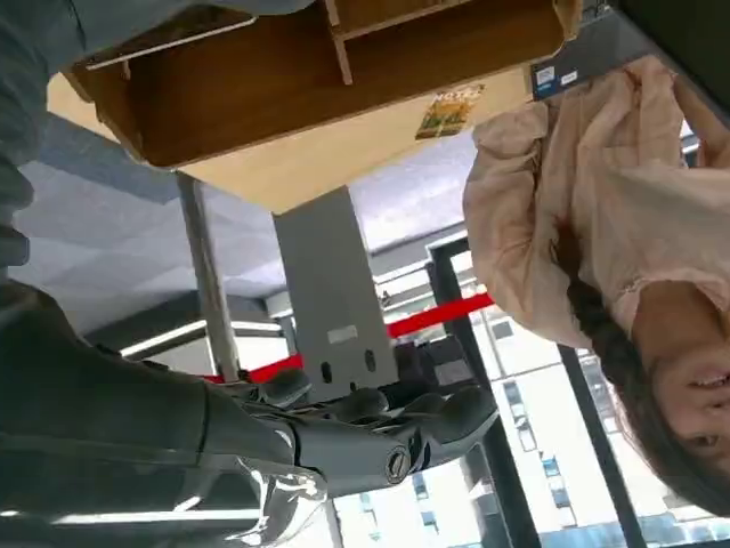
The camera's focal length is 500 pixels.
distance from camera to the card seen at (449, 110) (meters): 0.5
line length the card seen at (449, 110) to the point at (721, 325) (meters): 0.5
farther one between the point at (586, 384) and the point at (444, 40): point at (586, 384)
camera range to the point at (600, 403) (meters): 3.4
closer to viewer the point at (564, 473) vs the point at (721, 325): point at (721, 325)
